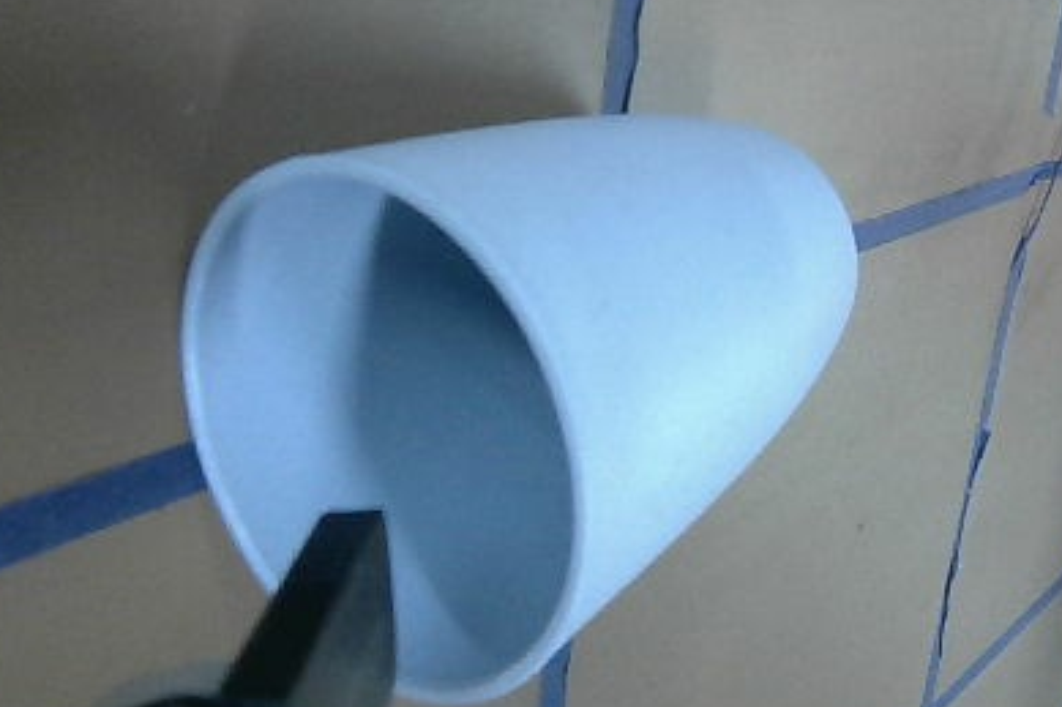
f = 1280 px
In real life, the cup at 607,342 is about 10.3 centimetres long.
